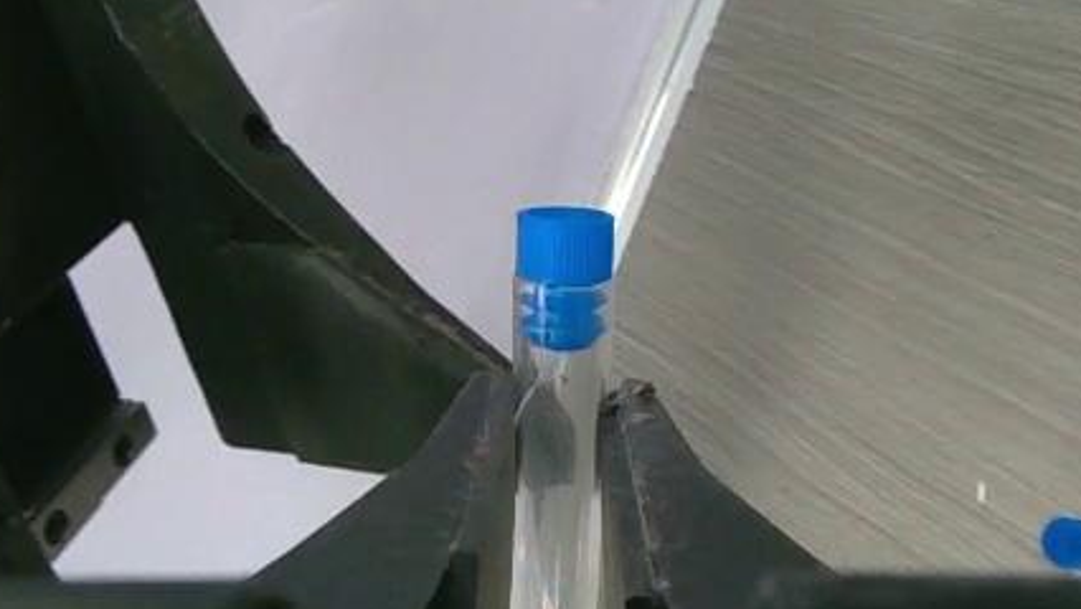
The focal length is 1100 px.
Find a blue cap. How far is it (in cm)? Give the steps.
Pixel: (564, 232)
Edges: (519, 243), (613, 250)
Size in the image = √((613 − 519)² + (250 − 243)²) = 94 px
Physical size ≈ 1.2 cm
Depth = focal length × physical size ÷ size in the image = 1100 × 1.2 ÷ 94 = 14.0 cm
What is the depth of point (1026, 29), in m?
0.394
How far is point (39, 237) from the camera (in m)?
0.173
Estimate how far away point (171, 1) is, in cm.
18.0
